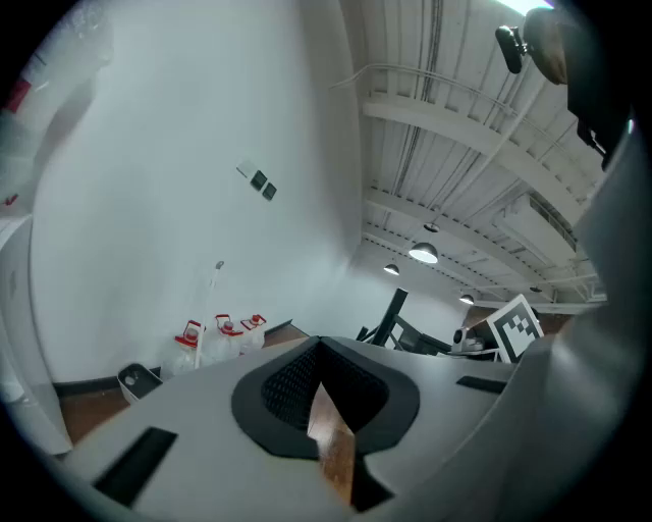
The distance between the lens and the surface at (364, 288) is 495 cm.
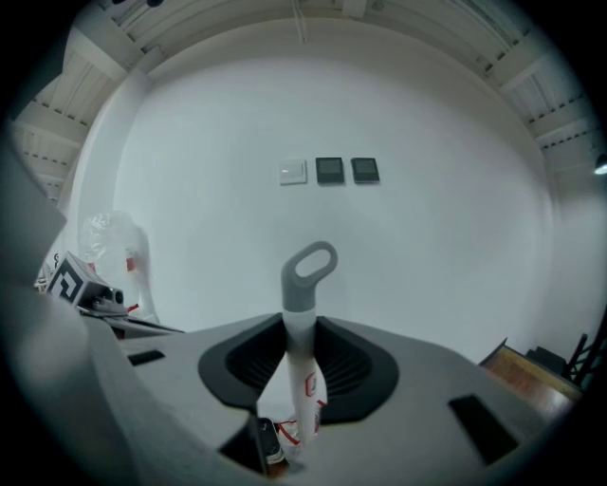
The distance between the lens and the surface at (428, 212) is 43 cm.
